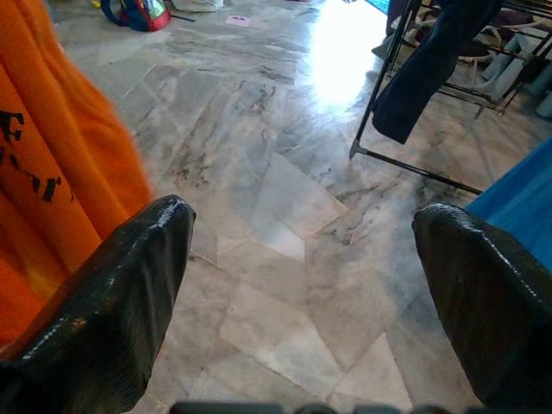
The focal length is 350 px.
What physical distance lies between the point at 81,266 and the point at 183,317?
80.0 centimetres

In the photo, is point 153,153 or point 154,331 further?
point 153,153

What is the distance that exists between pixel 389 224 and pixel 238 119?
66.5 cm

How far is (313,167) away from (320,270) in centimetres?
39.9

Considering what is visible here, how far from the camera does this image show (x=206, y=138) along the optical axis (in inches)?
47.75

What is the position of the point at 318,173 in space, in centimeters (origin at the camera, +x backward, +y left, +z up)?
(-117.1, -14.4, 10.0)

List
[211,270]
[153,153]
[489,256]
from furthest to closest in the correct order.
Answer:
[153,153], [211,270], [489,256]

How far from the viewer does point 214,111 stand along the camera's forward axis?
1320mm

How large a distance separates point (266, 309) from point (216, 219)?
295 mm

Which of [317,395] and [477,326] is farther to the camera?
[317,395]

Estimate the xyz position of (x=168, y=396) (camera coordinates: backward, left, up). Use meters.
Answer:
(-0.698, 0.215, -0.388)

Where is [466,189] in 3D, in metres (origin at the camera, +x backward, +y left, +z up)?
(-1.177, -0.646, 0.048)

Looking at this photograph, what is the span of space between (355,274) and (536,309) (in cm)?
90.1

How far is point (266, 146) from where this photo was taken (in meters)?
1.229

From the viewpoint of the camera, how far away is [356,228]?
1034mm

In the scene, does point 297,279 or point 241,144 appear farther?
point 241,144

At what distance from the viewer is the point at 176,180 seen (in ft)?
3.493

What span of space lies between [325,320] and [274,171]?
0.512 m

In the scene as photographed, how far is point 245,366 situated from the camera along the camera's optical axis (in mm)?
751

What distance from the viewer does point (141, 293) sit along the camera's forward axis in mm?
68

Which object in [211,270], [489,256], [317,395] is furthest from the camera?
[211,270]

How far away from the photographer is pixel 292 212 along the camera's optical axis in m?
1.040

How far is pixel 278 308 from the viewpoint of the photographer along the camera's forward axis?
843 mm
